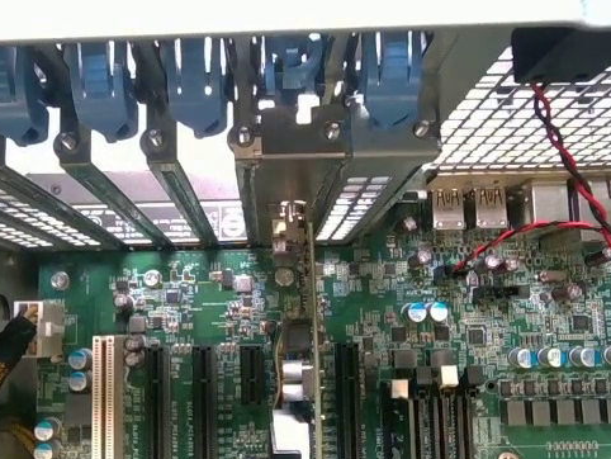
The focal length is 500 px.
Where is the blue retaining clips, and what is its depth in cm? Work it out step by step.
Position in the image: (103, 85)
Opposite edges: (74, 97), (130, 85)
Span in pixels = √((130 - 74)² + (97 - 85)²) = 57 px
Actual span ≈ 1.2 cm
Distance = focal length × actual span / span in pixels = 500 × 1.2 / 57 = 10.5 cm
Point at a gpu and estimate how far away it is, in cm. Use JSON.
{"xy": [295, 358], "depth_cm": 15.6}
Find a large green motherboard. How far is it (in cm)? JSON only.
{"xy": [483, 358], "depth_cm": 21.6}
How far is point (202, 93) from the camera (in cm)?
10.4
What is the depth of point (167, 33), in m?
0.074
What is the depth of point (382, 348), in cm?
21.8
